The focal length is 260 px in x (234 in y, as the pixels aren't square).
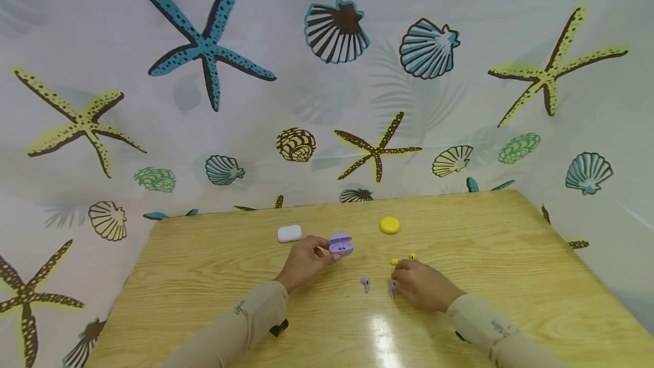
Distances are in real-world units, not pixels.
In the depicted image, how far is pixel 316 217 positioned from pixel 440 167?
13.23 inches

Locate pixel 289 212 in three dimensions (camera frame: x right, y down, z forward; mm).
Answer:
(-96, 87, 695)

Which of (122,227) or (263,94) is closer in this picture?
(263,94)

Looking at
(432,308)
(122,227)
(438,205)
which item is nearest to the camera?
(432,308)

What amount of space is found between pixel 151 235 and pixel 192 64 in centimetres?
50.4

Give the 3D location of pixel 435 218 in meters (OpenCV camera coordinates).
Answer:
(0.277, 0.097, 0.646)

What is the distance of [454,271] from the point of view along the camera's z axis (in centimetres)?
53.9

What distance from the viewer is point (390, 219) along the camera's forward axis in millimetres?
623

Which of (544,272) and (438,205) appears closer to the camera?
(544,272)

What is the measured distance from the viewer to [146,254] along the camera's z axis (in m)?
0.612

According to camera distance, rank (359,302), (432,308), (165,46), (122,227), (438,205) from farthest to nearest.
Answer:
1. (438,205)
2. (122,227)
3. (359,302)
4. (432,308)
5. (165,46)

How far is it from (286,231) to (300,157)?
8.02 inches

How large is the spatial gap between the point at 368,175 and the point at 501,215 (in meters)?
0.359

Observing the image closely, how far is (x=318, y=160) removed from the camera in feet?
1.899

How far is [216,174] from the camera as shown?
1.856ft

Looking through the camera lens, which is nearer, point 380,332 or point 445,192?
point 380,332

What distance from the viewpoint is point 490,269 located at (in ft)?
1.774

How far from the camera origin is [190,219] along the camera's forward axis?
27.06 inches

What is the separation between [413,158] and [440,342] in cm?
40.1

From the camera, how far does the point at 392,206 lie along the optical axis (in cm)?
68.4

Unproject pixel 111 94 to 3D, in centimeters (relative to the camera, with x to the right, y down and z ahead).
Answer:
(-36.7, -17.0, 44.0)

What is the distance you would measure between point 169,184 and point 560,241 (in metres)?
0.927

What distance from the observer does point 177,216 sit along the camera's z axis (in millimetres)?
694
